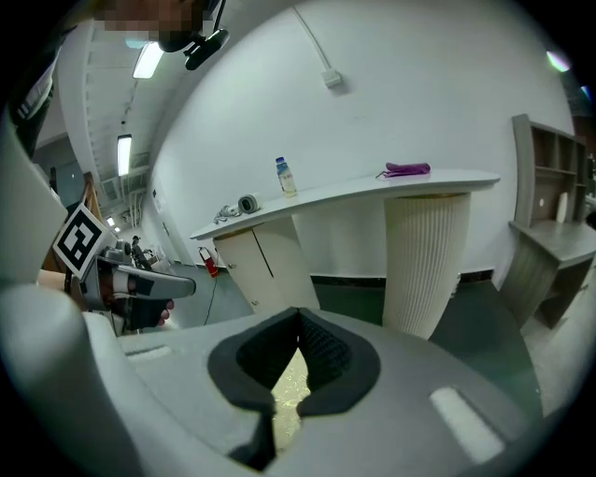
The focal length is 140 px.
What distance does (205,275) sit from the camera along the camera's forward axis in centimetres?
231.9

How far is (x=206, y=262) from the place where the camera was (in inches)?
76.97

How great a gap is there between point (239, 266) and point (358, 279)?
84.1 cm

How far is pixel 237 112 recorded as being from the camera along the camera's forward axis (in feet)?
2.69

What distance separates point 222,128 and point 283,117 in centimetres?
61.9

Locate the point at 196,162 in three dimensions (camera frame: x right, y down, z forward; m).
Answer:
(-1.138, -0.846, 1.263)

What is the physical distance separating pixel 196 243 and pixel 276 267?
7.358 feet

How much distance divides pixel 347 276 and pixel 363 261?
0.20 m

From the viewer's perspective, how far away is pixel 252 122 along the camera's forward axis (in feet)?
2.68

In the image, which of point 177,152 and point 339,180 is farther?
point 177,152

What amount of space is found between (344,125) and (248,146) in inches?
27.47

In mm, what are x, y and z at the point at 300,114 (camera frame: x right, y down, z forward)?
(13, -743, 681)

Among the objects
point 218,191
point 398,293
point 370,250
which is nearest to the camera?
point 398,293

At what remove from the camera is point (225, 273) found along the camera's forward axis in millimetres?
2117

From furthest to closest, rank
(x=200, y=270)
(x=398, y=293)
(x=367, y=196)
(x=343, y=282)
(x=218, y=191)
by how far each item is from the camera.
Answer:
(x=200, y=270) → (x=218, y=191) → (x=343, y=282) → (x=398, y=293) → (x=367, y=196)

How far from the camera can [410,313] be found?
42.3 cm

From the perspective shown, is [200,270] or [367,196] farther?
[200,270]

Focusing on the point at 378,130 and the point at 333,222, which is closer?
the point at 378,130

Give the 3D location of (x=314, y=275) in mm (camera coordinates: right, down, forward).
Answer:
(138, 313, 1171)

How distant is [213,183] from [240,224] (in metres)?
1.23

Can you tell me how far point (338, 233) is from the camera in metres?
0.90

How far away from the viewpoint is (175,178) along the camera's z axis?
1.64 metres

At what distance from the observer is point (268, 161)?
91.7cm
